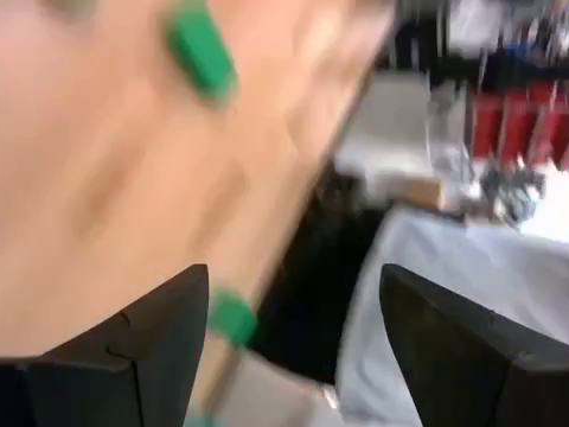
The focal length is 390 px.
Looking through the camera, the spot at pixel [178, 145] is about 10.4 in away.
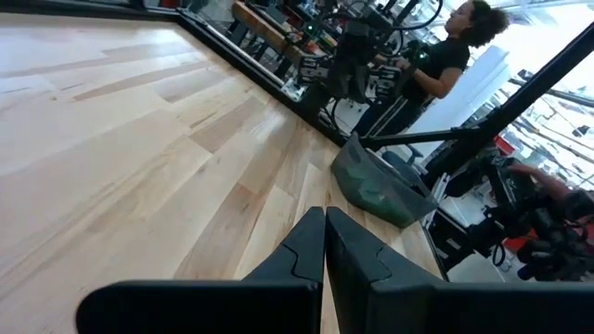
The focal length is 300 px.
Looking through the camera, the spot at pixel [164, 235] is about 9.8 in away.
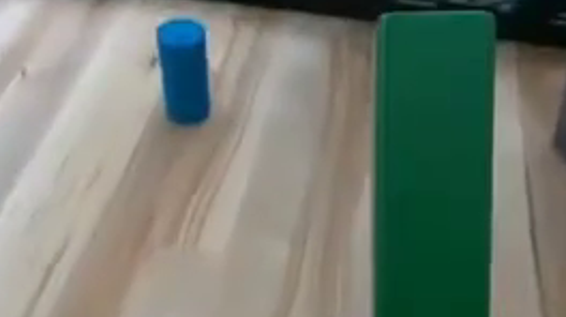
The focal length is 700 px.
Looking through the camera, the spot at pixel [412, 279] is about 3.2 in away.
